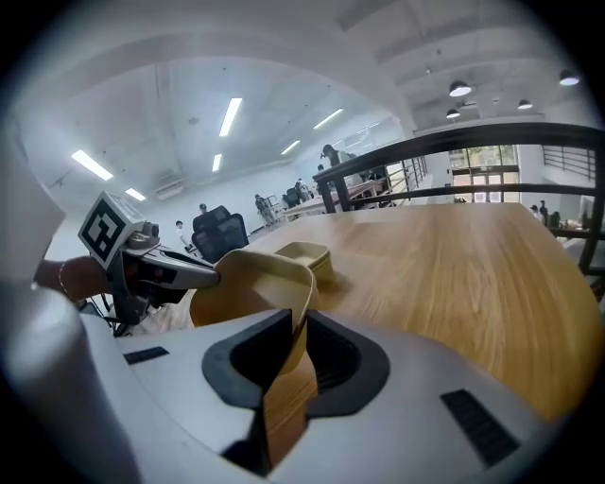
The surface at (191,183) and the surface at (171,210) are 1.31 m apart.
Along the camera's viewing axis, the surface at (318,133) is 5.15 m out.
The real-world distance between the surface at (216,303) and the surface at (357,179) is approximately 2.19 m.
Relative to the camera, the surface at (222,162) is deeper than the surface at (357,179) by 3.22 m.
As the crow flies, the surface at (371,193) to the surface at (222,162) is 5.96 m.
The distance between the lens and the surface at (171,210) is 4.37 m.
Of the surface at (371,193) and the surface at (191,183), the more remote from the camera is the surface at (191,183).
